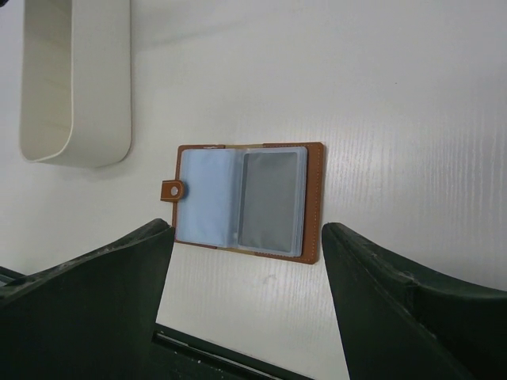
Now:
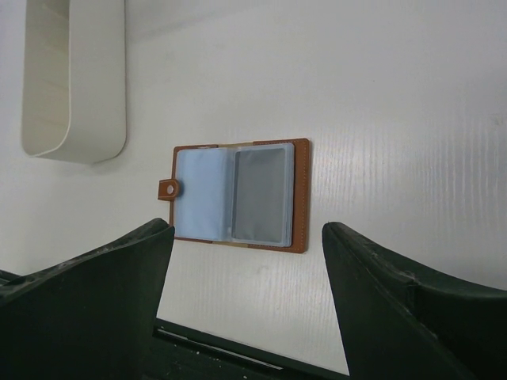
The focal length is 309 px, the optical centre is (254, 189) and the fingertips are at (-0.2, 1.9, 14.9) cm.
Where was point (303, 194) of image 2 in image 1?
[316, 202]
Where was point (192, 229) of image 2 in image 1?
[195, 233]
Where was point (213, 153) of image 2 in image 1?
[220, 154]
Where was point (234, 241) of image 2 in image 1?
[240, 248]
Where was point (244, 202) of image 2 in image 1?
[252, 207]
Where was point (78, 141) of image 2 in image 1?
[80, 146]
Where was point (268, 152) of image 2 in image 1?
[280, 155]
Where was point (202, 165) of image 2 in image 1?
[208, 166]
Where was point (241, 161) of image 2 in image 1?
[249, 163]
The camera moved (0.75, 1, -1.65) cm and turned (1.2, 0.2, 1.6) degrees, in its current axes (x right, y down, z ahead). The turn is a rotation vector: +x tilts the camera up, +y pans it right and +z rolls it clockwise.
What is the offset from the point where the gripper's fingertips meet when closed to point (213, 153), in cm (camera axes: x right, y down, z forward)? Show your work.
Match in image 1: (220, 154)
Lens distortion: small
Corrected for the turn = (220, 154) rotated by (-1.2, -0.2, -1.6) degrees = (218, 162)
Disparity in y = 162 - 153 = 9 px, too small to triangulate
Depth ~ 31.5 cm
Right of the camera = (x - centre x) * depth / focal length = (213 - 254) * 31.5 / 309 = -4.2 cm
Down from the camera = (y - centre y) * depth / focal length = (153 - 189) * 31.5 / 309 = -3.7 cm
From the fingertips = (right, down, depth) - fingertips = (-4.2, -3.7, 31.5) - (-0.2, 1.9, 14.9) = (-4.0, -5.6, 16.6) cm
Between the fingers? no
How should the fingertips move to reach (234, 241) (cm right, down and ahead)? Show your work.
Match in image 1: (240, 248)
Lens distortion: small
Corrected for the turn = (240, 248) rotated by (-1.2, -0.2, -1.6) degrees = (241, 255)
Disparity in y = 255 - 241 = 14 px
Pixels from centre = 255 - 189 = 66 px
Depth = (focal length * move down - pixels from centre * move ahead) / disparity = (309 * 1 - 66 * (-1.65)) / 14 = (309 - (-108.9)) / 14 = 417.9 / 14 = 29.8 cm
Right of the camera = (x - centre x) * depth / focal length = (234 - 254) * 29.8 / 309 = -1.9 cm
Down from the camera = (y - centre y) * depth / focal length = (241 - 189) * 29.8 / 309 = 5.0 cm
From the fingertips = (right, down, depth) - fingertips = (-1.9, 5.0, 29.8) - (-0.2, 1.9, 14.9) = (-1.7, 3.1, 14.9) cm
Between the fingers? no
